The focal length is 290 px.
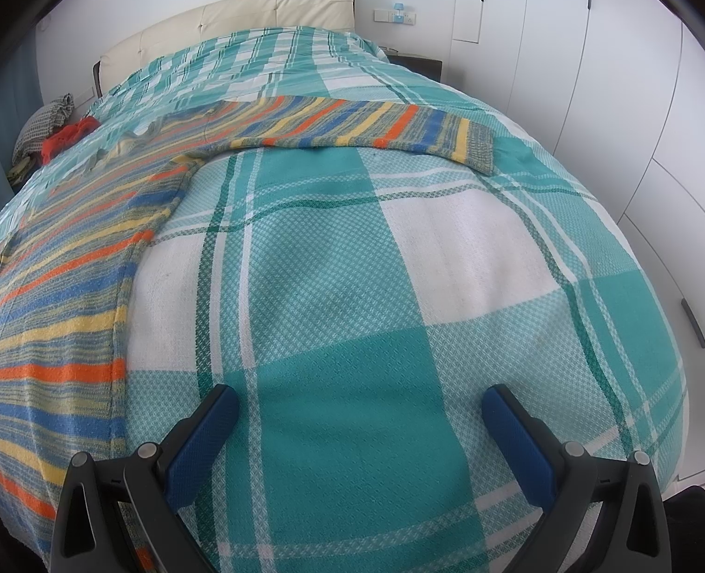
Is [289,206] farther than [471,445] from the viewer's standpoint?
Yes

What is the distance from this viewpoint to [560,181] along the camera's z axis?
18.0 centimetres

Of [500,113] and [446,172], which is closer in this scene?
[446,172]

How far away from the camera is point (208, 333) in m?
0.101

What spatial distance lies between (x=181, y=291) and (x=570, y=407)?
17.2 cm

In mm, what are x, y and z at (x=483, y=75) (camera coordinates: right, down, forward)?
(684, -1150, 1103)

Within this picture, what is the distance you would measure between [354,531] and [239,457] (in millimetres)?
45

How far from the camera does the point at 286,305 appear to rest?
0.109m

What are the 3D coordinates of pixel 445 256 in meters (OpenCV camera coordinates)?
(0.042, -0.014, 0.125)

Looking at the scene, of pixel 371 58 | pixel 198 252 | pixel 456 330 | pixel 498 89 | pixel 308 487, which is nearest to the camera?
pixel 308 487

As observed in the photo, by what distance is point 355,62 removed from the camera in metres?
0.626

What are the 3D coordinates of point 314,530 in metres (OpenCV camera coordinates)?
(-0.012, 0.072, 0.062)

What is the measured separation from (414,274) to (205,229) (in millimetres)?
115

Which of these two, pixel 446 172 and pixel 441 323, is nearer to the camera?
pixel 441 323

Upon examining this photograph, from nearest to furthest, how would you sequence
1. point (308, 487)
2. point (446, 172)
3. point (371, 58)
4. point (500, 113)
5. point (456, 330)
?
point (308, 487) → point (456, 330) → point (446, 172) → point (500, 113) → point (371, 58)

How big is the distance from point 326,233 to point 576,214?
17.3cm

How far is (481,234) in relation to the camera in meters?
0.133

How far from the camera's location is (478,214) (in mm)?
144

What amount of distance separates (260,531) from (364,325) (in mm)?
82

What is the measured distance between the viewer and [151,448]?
0.187 ft

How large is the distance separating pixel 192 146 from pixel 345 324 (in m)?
0.254

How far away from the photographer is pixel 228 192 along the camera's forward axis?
17.0 cm

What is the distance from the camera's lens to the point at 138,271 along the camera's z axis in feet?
0.406
